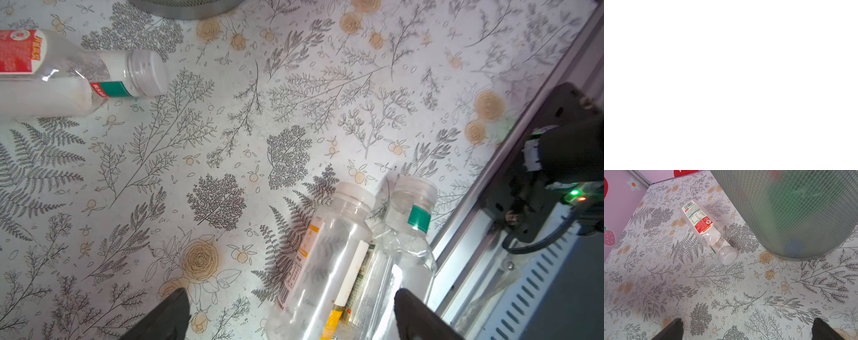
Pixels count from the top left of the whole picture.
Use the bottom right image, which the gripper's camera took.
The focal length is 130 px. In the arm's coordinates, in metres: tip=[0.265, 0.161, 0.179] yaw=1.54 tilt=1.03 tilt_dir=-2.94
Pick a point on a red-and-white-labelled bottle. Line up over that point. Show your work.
Red-and-white-labelled bottle: at (701, 225)
Spot straight below the gripper: (780, 329)
Offset right in the image ≈ -0.153 m
Offset up in the image ≈ 0.208 m
Image right, in the arm's axes = (cos(yaw), sin(yaw)) = (cos(1.54), sin(1.54)) = (0.031, 1.000)
Image up, in the arm's axes = (-sin(yaw), cos(yaw)) = (-1.000, 0.031)
Move = offset right × image right + offset up × image up = -0.153 × (0.031, 1.000) + 0.208 × (-1.000, 0.031) = (-0.213, -0.147) m
Goal = tip + move = (0.265, 0.161) + (-0.213, -0.147) = (0.052, 0.014) m
Distance to move = √((-0.213)² + (-0.147)²) = 0.259 m
Lined up before the move (within 0.02 m)? 0.259 ≥ 0.02, so no
